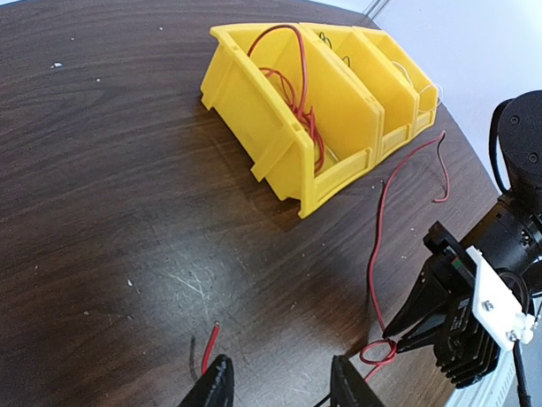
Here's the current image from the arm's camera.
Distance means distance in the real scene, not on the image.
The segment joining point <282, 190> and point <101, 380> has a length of 21 cm.
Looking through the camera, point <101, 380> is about 15 cm away.
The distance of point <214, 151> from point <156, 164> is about 6 cm.
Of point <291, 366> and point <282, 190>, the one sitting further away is point <282, 190>.
